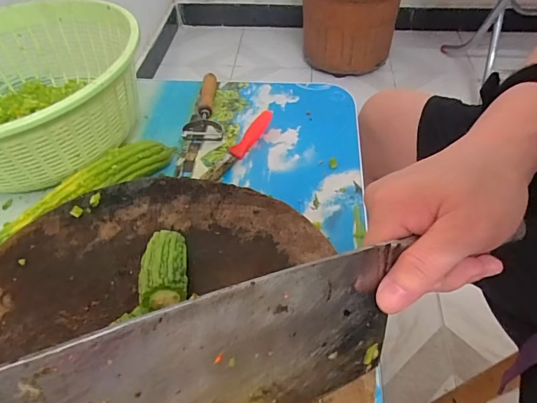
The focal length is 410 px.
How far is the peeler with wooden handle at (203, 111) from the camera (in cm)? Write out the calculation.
Endpoints: (206, 73), (206, 140)
Actual span ≈ 9.3 cm
Apparent span = 140 - 73 = 67 px
Distance = focal length × actual span / apparent span = 410 × 9.3 / 67 = 56.9 cm
